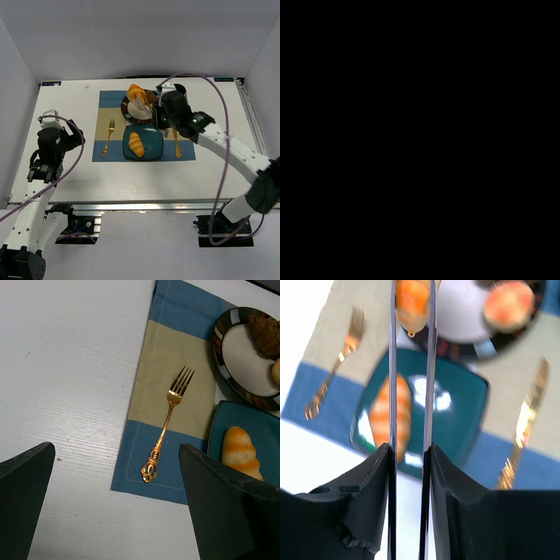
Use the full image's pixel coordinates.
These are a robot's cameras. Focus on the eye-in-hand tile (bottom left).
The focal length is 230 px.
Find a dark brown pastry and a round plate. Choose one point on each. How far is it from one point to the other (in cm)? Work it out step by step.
Dark brown pastry: at (271, 334), depth ≈ 43.8 cm
Round plate: at (245, 361), depth ≈ 45.4 cm
Offset across the image ≈ 6.5 cm
Depth offset = 45.4 - 43.8 = 1.6 cm
Straight-line distance = √(offset across the image² + depth offset²) = √(6.5² + 1.6²) = 6.7 cm
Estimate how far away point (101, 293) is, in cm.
40.8
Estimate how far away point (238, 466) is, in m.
0.350
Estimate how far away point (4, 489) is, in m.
0.092
